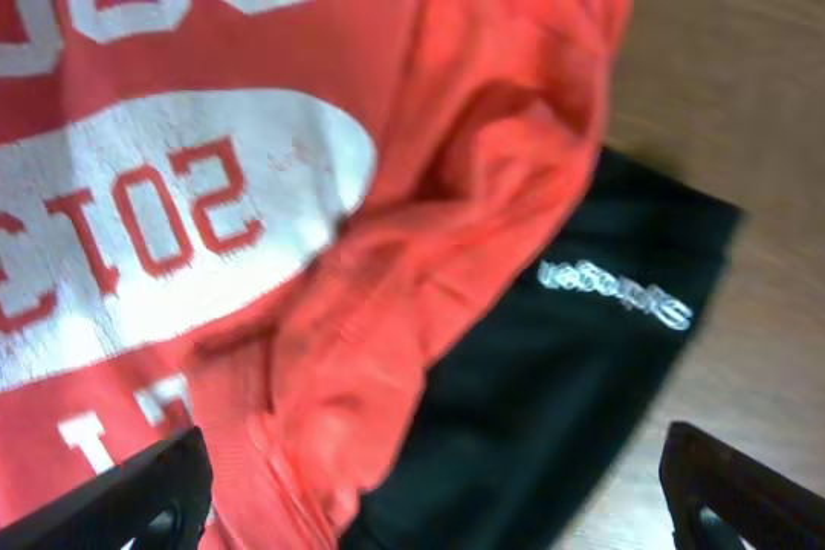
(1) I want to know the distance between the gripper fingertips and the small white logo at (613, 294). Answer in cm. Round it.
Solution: About 10 cm.
